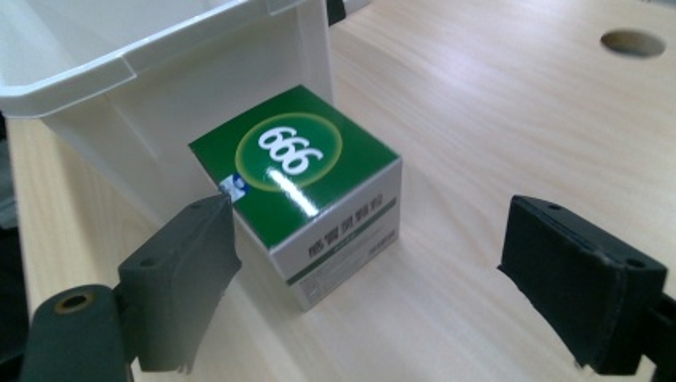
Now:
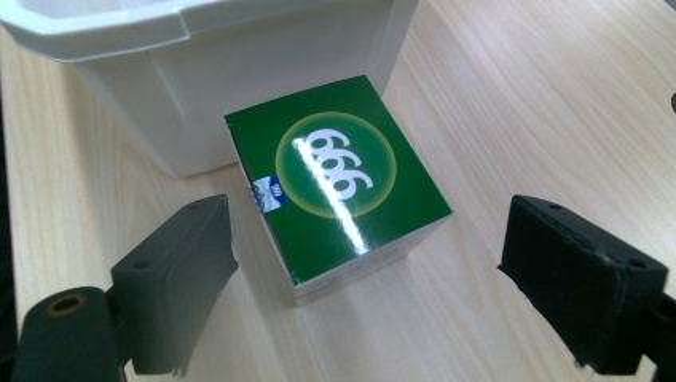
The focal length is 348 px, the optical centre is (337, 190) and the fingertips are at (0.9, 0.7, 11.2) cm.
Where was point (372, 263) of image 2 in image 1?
[361, 245]
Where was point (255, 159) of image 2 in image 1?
[218, 167]
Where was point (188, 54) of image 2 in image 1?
[144, 95]
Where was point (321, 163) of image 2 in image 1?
[274, 153]
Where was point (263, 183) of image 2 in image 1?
[228, 181]
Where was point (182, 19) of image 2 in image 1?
[126, 62]
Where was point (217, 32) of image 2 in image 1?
[160, 70]
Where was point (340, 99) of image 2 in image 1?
[282, 105]
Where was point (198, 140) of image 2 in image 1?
[177, 182]
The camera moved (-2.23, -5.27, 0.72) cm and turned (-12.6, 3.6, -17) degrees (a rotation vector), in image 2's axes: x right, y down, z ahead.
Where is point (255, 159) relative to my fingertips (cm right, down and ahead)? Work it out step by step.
Match in image 1: (218, 167)
Lens distortion: small
Without the rotation = (218, 167) rotated by (12.6, -3.6, 17) degrees = (211, 47)
Shift in y = 47 - 159 = -112 px
Pixels from centre = 47 - 190 = -143 px
Depth = (focal length * move down - pixels from centre * move ahead) / shift = (348 * (-5.27) - (-143) * 0.72) / (-112) = (-1833.96 - (-102.96)) / (-112) = -1731 / (-112) = 15.5 cm
Right of the camera = (x - centre x) * depth / focal length = (255 - 337) * 15.5 / 348 = -3.7 cm
Down from the camera = (y - centre y) * depth / focal length = (159 - 190) * 15.5 / 348 = -1.4 cm
Offset = (right, down, depth) - fingertips = (-3.7, -1.4, 15.5) - (0.9, 0.7, 11.2) = (-4.6, -2.1, 4.3) cm
Would closing now pinch that exact spot? no
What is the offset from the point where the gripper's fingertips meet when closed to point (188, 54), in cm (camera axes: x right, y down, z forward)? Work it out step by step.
Match in image 1: (144, 95)
Lens distortion: small
Without the rotation = (144, 95) rotated by (12.6, -3.6, 17) degrees = (145, -65)
Shift in y = -65 - 54 = -119 px
Pixels from centre = -65 - 190 = -255 px
Depth = (focal length * move down - pixels from centre * move ahead) / shift = (348 * (-5.27) - (-255) * 0.72) / (-119) = (-1833.96 - (-183.6)) / (-119) = -1650.36 / (-119) = 13.9 cm
Right of the camera = (x - centre x) * depth / focal length = (188 - 337) * 13.9 / 348 = -6.0 cm
Down from the camera = (y - centre y) * depth / focal length = (54 - 190) * 13.9 / 348 = -5.4 cm
Offset = (right, down, depth) - fingertips = (-6.0, -5.4, 13.9) - (0.9, 0.7, 11.2) = (-6.9, -6.1, 2.7) cm
Would closing now pinch that exact spot? no
